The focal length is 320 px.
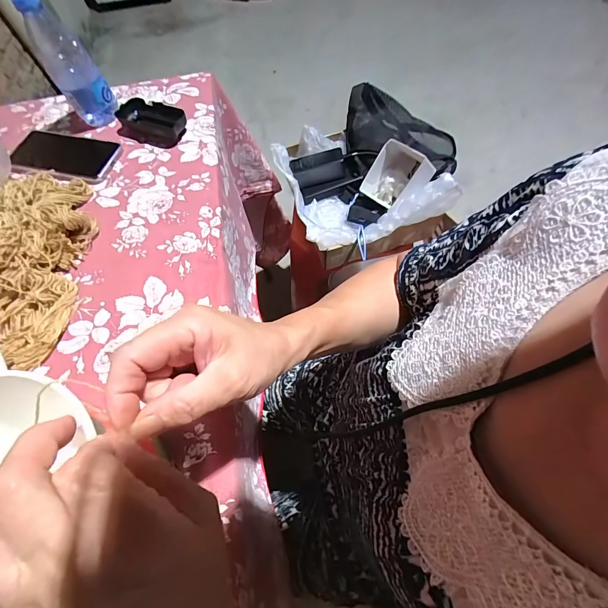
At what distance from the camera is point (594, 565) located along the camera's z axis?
132 millimetres

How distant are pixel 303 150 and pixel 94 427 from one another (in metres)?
0.754

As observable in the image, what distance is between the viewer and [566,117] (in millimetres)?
1676

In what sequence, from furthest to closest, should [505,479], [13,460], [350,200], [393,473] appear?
[350,200] > [393,473] > [505,479] > [13,460]

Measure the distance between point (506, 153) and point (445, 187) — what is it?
1475mm

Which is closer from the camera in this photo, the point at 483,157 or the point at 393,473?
the point at 393,473

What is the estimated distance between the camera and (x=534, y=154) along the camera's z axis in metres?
1.679

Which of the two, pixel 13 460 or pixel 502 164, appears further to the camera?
pixel 502 164

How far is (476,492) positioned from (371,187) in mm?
663

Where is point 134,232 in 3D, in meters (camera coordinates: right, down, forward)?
(-0.227, -0.096, 0.429)

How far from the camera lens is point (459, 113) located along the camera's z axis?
1.694 m

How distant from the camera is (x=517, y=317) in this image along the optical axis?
0.195 metres

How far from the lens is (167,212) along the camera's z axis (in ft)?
1.449

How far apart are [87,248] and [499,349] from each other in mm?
471

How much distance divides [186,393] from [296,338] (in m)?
0.090

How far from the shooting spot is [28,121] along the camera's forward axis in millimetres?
547

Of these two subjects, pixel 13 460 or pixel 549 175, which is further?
pixel 549 175

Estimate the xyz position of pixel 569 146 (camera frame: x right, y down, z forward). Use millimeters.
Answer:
(1391, -824, 1683)

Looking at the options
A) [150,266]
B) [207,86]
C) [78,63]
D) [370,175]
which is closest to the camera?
[150,266]

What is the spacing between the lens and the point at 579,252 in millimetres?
182

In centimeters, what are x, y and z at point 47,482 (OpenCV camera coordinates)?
(-10.5, 7.3, 13.1)

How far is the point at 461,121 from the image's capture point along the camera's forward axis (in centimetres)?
169.0

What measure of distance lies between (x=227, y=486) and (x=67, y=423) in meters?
0.178
